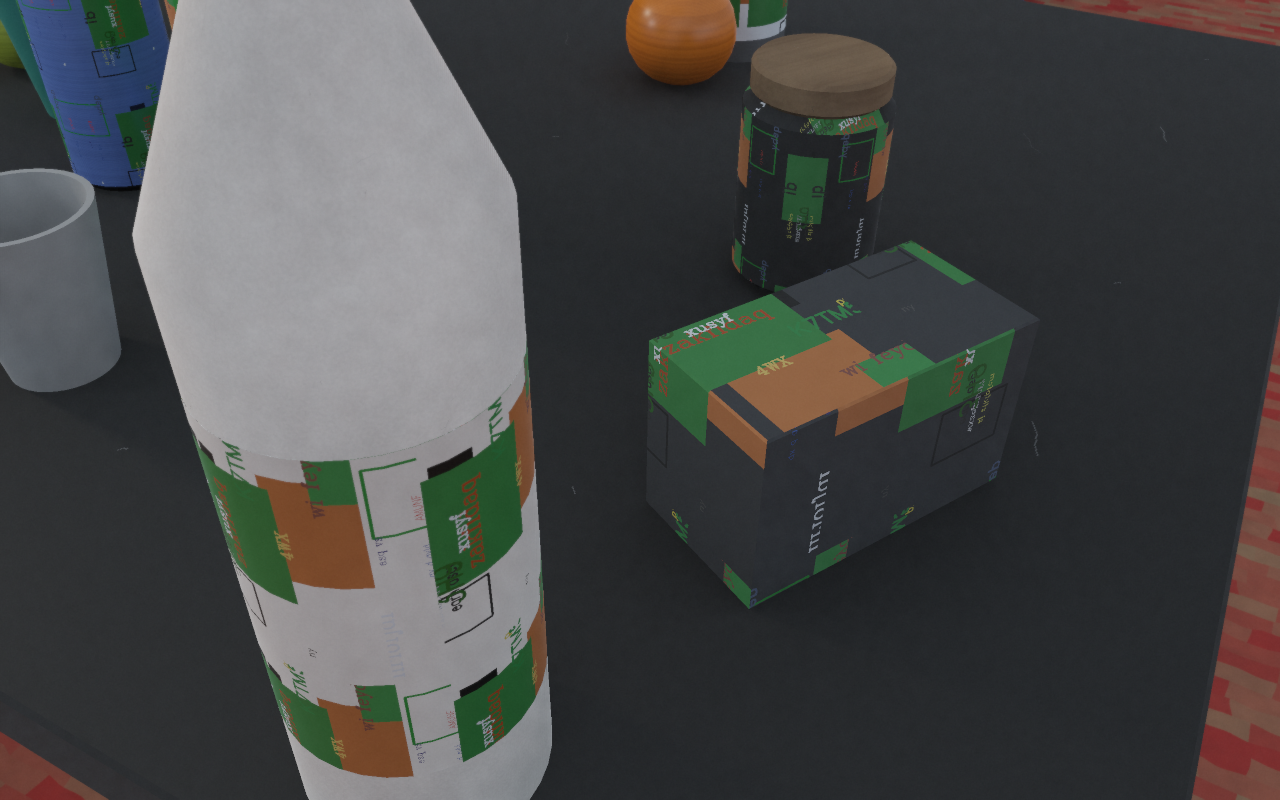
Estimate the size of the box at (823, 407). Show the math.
True size ~ 15.0 cm
Edges: (648, 501), (1017, 305)
Size in pixels = sqrt((1017 - 648)**2 + (501 - 305)**2) = 418 px
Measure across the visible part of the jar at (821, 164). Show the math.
True size ~ 6.7 cm
Edges: (738, 159), (886, 169)
Size in pixels = sqrt((886 - 738)**2 + (169 - 159)**2) = 148 px
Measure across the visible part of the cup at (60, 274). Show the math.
True size ~ 9.2 cm
Edges: (60, 170), (60, 390)
Size in pixels = 390 - 170 = 220 px
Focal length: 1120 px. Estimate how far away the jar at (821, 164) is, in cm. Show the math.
Depth = focal length * true size / size in pixels = 1120 * 6.7 / 148 = 50.7 cm
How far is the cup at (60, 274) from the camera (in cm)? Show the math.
Depth = focal length * true size / size in pixels = 1120 * 9.2 / 220 = 46.8 cm
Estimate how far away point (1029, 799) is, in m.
0.332
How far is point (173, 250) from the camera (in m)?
0.203
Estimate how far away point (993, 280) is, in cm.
55.4
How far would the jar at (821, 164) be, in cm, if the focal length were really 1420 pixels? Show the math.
Depth = focal length * true size / size in pixels = 1420 * 6.7 / 148 = 64.3 cm
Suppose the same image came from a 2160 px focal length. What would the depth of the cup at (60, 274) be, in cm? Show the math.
Depth = focal length * true size / size in pixels = 2160 * 9.2 / 220 = 90.3 cm
